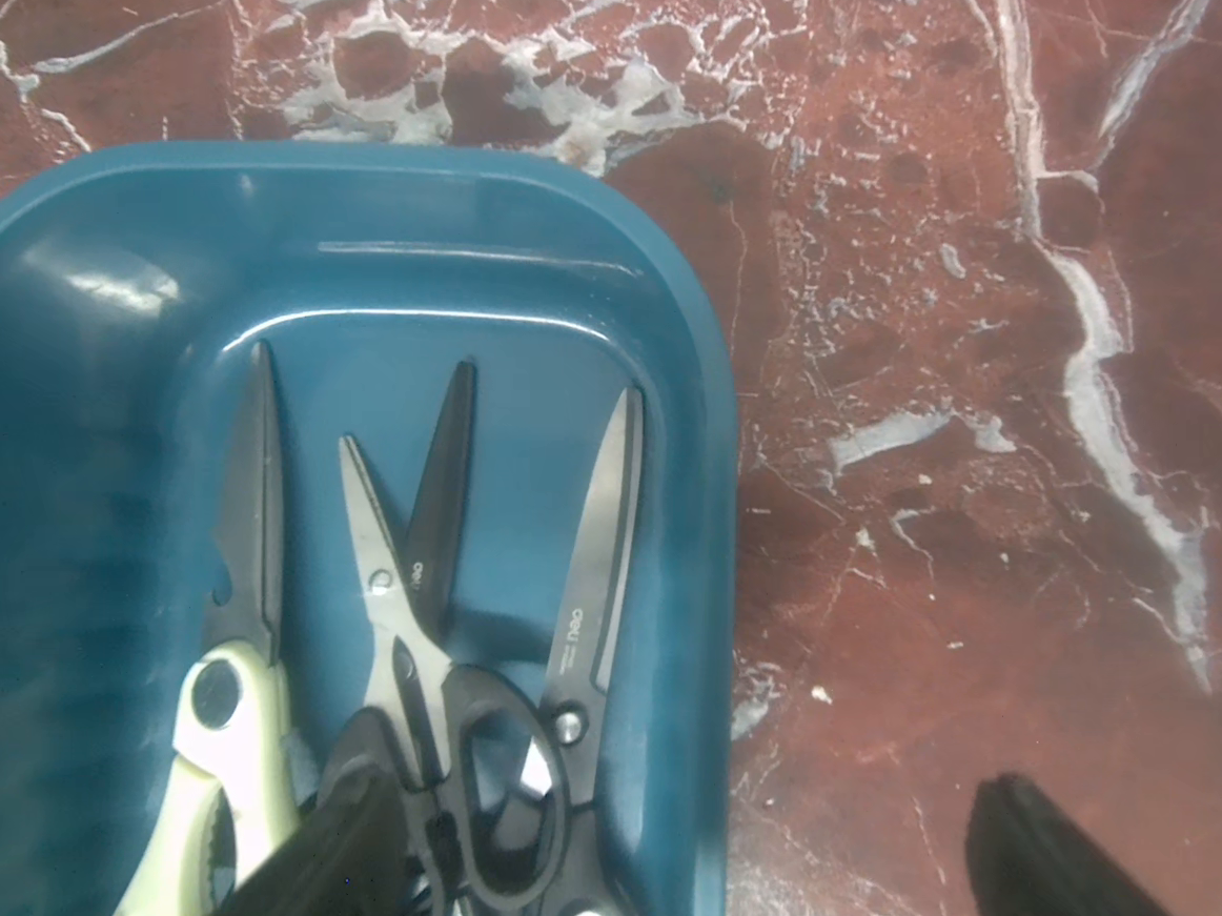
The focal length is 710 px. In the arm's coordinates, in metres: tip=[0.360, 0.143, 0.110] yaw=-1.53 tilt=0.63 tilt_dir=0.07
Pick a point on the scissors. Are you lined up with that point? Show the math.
Scissors: at (231, 719)
Spot straight below the gripper: (689, 747)
Gap right in the picture ≈ -0.113 m
Gap up in the picture ≈ -0.008 m (as if seen from straight overhead; perspective puts the point's pixel above the landing spot)
Picture right, in the arm's axes = (cos(yaw), sin(yaw)) = (cos(-1.53), sin(-1.53)) = (0.041, -0.999)
Picture up, in the arm's axes = (-sin(yaw), cos(yaw)) = (0.999, 0.041)
Move = gap right · picture right + gap up · picture up = -0.113 · (0.041, -0.999) + (-0.008) · (0.999, 0.041) = (-0.013, 0.113) m
Goal = tip + move = (0.360, 0.143) + (-0.013, 0.113) = (0.347, 0.256) m
Length of the move = √((-0.013)² + 0.113²) = 0.114 m
Lined up (within 0.02 m)? 0.114 ≥ 0.02, so no
